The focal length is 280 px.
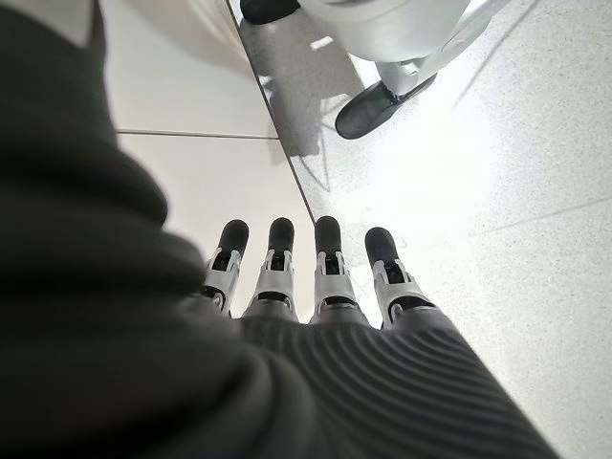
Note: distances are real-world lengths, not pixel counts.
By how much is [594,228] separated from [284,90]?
0.616 meters

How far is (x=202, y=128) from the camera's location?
287 mm

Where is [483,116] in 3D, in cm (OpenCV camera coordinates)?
(35.3, -20.2, 49.7)

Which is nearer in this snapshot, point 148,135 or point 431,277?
point 148,135

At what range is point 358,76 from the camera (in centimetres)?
53.7

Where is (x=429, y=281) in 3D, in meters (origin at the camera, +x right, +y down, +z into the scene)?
(0.309, 0.104, 0.593)

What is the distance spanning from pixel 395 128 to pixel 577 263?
1.356 feet

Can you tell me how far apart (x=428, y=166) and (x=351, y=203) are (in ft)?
0.517

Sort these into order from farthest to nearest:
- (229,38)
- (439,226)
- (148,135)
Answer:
(439,226)
(229,38)
(148,135)

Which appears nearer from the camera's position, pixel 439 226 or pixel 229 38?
pixel 229 38

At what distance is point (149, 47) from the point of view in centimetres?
25.0

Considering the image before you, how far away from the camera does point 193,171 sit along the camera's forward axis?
251 mm

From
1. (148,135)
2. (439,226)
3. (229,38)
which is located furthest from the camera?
(439,226)

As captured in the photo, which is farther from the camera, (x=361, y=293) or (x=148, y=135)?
(x=361, y=293)

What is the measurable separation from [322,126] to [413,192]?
223mm

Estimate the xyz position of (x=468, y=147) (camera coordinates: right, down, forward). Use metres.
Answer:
(0.338, -0.153, 0.516)

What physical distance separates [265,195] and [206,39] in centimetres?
20.8

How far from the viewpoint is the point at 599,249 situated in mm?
494

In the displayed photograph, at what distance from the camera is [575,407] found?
562 millimetres

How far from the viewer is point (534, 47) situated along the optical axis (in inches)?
17.61

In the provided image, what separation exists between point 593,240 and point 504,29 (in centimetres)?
39.7

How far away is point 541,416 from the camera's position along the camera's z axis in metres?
0.582

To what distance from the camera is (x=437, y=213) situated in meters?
0.560
